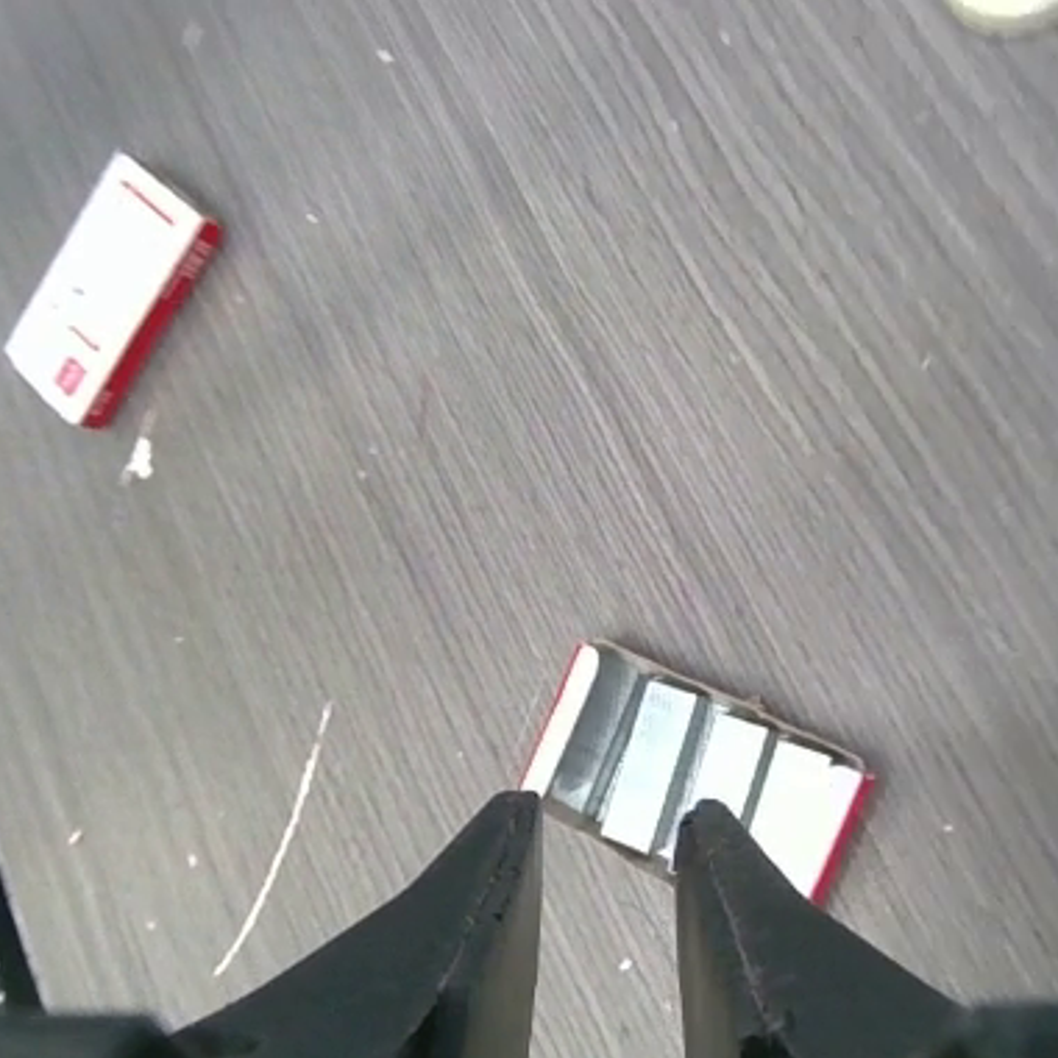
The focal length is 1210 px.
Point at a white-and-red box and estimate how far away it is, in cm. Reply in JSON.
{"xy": [143, 240], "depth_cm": 32.5}
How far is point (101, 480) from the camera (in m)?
0.34
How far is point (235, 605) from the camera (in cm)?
32.1
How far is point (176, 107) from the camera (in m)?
0.34
